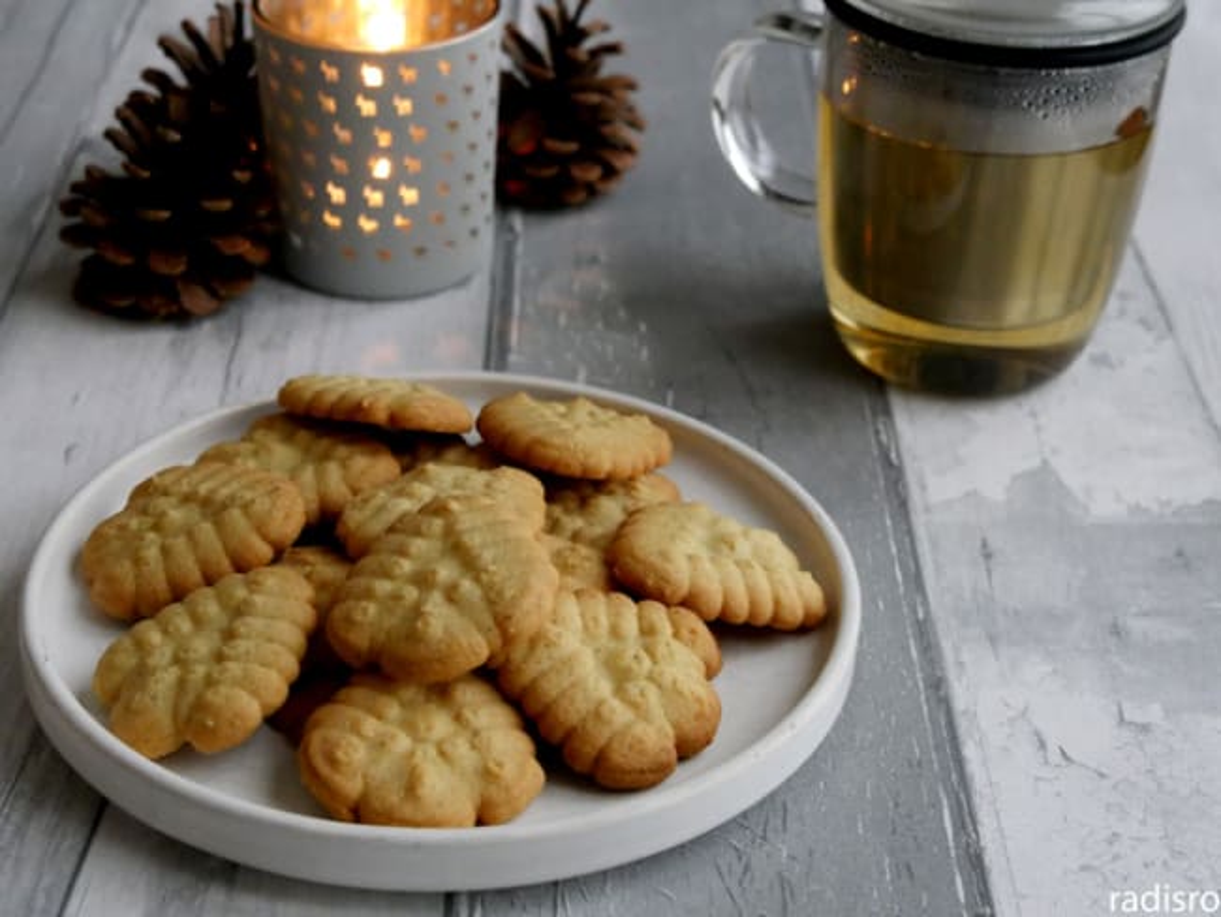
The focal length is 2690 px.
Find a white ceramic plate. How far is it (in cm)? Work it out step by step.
Position in the image: (568, 808)
Opposite edges: (38, 718), (850, 673)
Span in the image = √((850 - 38)² + (718 - 673)²) = 813 px
Real span ≈ 19.3 cm
Depth = focal length · real span / span in the image = 2690 · 19.3 / 813 = 63.9 cm
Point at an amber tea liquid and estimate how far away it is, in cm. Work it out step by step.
Position in the image: (970, 252)
Opposite edges: (823, 252), (1120, 252)
Span in the image = 1120 - 823 = 297 px
Real span ≈ 8.8 cm
Depth = focal length · real span / span in the image = 2690 · 8.8 / 297 = 79.7 cm
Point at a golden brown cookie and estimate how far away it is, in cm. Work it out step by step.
Position in the image: (419, 754)
Opposite edges: (301, 746), (538, 761)
Span in the image = √((538 - 301)² + (761 - 746)²) = 237 px
Real span ≈ 5.5 cm
Depth = focal length · real span / span in the image = 2690 · 5.5 / 237 = 62.4 cm
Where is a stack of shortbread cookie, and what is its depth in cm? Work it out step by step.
Position in the image: (431, 596)
Opposite edges: (92, 596), (819, 602)
Span in the image = √((819 - 92)² + (602 - 596)²) = 727 px
Real span ≈ 17.8 cm
Depth = focal length · real span / span in the image = 2690 · 17.8 / 727 = 65.9 cm
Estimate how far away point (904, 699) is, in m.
0.704
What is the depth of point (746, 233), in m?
0.950
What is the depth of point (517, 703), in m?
0.646
